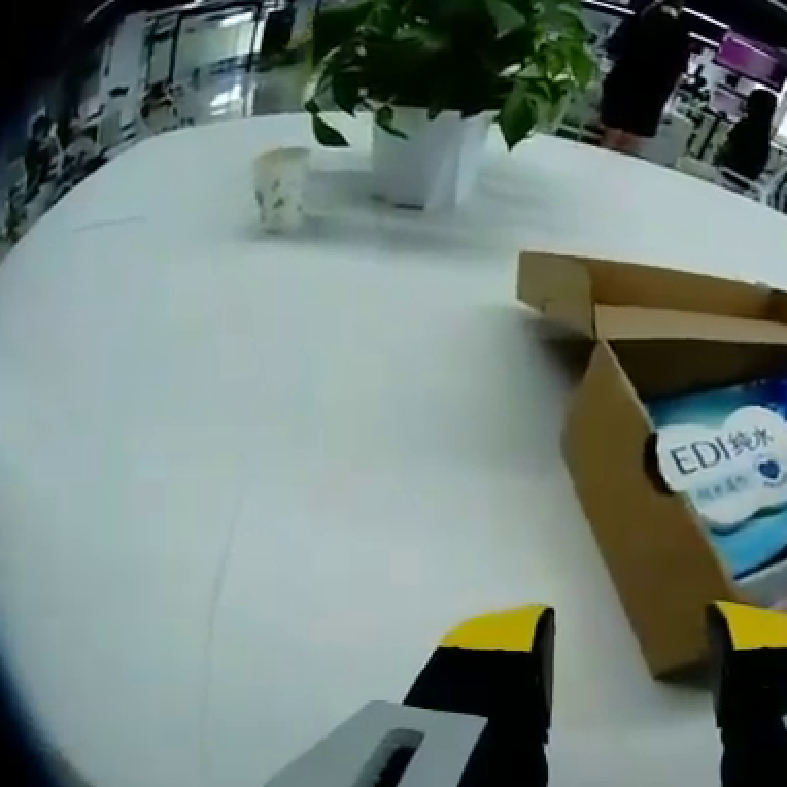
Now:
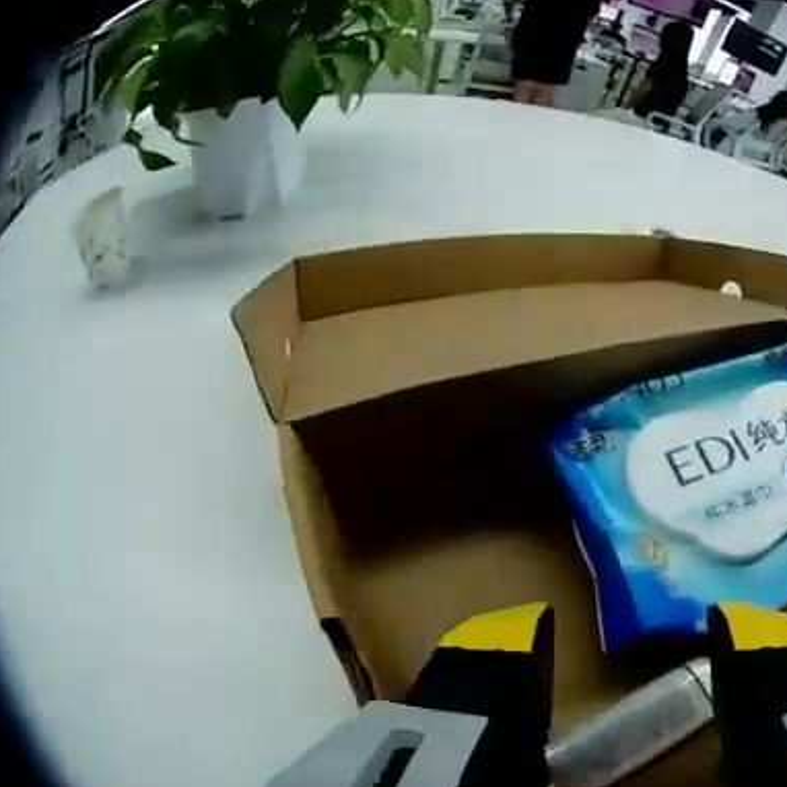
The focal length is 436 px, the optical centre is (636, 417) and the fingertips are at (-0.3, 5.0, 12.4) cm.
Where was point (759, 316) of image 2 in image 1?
out of view
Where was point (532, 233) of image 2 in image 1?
[687, 271]
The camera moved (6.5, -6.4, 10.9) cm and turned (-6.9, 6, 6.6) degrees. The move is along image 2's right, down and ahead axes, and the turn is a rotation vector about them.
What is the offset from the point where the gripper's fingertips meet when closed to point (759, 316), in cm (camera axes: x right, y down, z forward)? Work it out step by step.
In image 1: out of view, so can't triangulate
Depth by eye ≈ 24.7 cm
Right of the camera ≈ 7.3 cm
Down from the camera ≈ -6.0 cm
Offset = (right, down, depth) - fingertips = (7.3, -6.0, 24.7) - (-0.3, 5.0, 12.4) = (7.6, -11.0, 12.3) cm
Between the fingers? no
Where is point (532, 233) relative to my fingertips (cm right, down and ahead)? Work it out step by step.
In image 1: (687, 271)
Lens distortion: too large to triangulate
Depth by eye ≈ 28.2 cm
Right of the camera ≈ -7.3 cm
Down from the camera ≈ -12.9 cm
Offset = (right, down, depth) - fingertips = (-7.3, -12.9, 28.2) - (-0.3, 5.0, 12.4) = (-7.0, -17.9, 15.8) cm
Between the fingers? no
